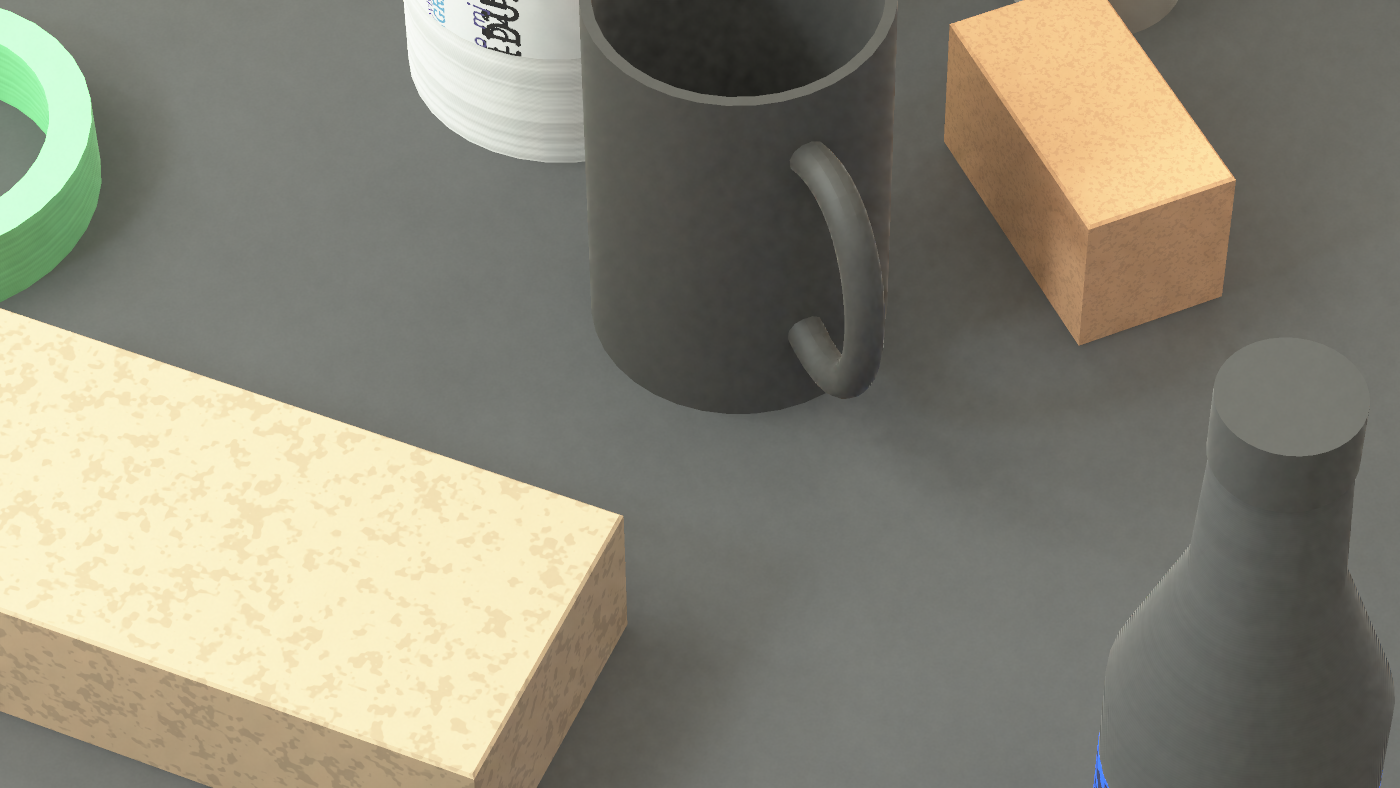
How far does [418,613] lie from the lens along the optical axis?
105.5cm

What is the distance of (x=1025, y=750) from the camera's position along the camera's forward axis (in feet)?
3.551

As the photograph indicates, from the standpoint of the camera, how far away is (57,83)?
3.933 ft

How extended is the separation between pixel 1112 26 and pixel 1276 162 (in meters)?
0.067

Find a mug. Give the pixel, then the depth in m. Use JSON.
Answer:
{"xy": [740, 194], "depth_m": 1.089}

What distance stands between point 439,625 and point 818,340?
13.7cm

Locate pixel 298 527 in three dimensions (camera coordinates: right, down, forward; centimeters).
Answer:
(-9.7, 3.2, 107.2)

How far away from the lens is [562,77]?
118.6 centimetres

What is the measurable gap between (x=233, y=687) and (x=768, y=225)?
0.177 meters

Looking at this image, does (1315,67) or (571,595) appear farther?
(1315,67)

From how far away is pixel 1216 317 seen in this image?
46.18 inches

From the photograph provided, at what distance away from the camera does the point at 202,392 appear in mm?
1100

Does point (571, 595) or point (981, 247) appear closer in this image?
point (571, 595)

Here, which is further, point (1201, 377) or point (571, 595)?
point (1201, 377)

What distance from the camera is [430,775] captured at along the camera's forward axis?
103.1 cm

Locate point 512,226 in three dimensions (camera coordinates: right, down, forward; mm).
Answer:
(-51, -45, 1196)

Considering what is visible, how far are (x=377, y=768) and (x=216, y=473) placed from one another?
0.092 meters

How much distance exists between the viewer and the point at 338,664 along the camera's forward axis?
104.5 centimetres
